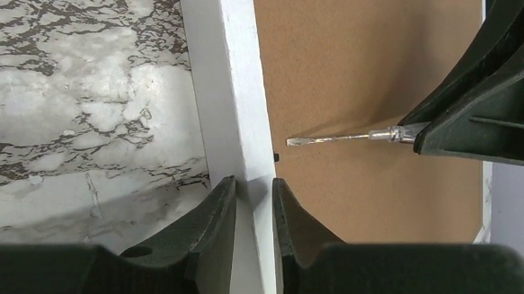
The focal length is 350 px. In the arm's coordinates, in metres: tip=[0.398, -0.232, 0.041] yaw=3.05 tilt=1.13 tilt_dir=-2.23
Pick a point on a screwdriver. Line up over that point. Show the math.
Screwdriver: at (395, 134)
Spot straight below the gripper: (253, 185)
Gap right in the picture ≈ 0.093 m
Gap up in the picture ≈ 0.022 m
Picture right, in the arm's axes = (cos(yaw), sin(yaw)) = (cos(3.05), sin(3.05)) = (-0.996, 0.091)
Picture up, in the arm's axes = (-sin(yaw), cos(yaw)) = (-0.091, -0.996)
Move = gap right × picture right + gap up × picture up = 0.093 × (-0.996, 0.091) + 0.022 × (-0.091, -0.996) = (-0.095, -0.013) m
Goal = tip + move = (0.398, -0.232) + (-0.095, -0.013) = (0.303, -0.245) m
Length of the move = √((-0.095)² + (-0.013)²) = 0.096 m
Lined up to begin with (within 0.02 m)? 0.096 ≥ 0.02, so no
